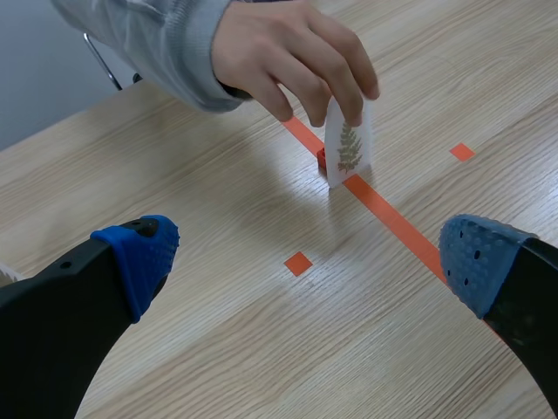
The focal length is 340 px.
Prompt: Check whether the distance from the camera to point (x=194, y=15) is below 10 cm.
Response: no

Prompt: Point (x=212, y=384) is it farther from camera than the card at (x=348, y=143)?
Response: no

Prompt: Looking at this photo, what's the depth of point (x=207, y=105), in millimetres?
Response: roughly 319 mm

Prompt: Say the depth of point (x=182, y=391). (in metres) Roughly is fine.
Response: roughly 0.29 m

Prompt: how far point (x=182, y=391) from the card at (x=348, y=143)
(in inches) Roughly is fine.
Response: roughly 11 in

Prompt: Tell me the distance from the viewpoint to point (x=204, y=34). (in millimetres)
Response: roughly 271 mm

